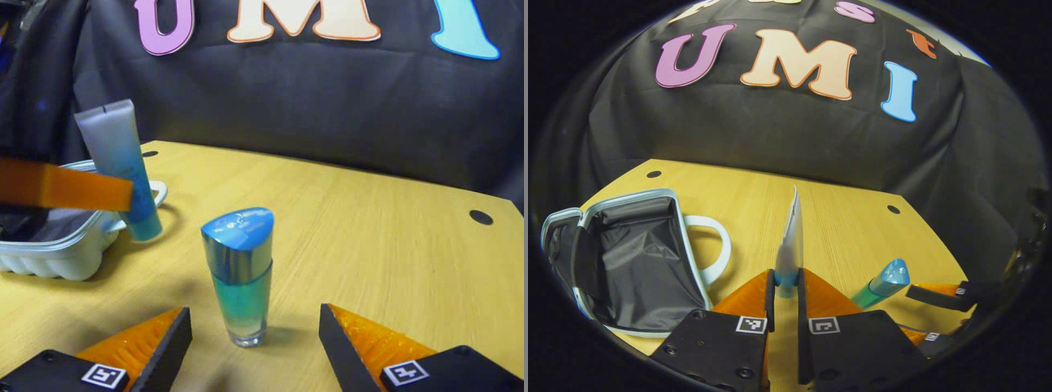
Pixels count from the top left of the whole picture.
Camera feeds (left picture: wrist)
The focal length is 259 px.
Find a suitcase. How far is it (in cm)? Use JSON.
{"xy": [40, 245], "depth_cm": 21.2}
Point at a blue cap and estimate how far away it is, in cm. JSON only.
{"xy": [242, 274], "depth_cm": 14.7}
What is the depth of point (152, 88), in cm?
74.0
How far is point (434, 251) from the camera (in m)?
0.302
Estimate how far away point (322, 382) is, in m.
0.160
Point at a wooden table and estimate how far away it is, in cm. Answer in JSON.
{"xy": [386, 257], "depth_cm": 30.5}
